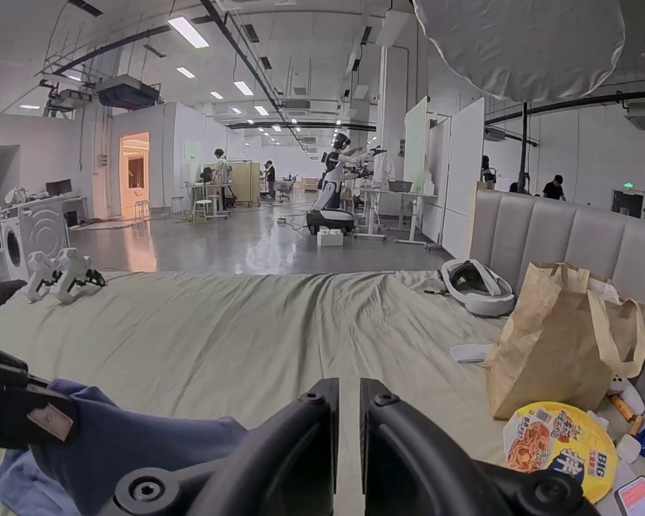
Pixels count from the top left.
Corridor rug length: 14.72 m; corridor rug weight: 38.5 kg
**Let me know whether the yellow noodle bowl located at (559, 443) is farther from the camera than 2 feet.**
No.

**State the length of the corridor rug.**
14.72 m

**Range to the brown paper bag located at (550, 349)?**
0.9 feet.

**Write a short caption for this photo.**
Robot gripper over a bed in a large workspace

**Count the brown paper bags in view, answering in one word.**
One

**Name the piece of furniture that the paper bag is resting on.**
A bed

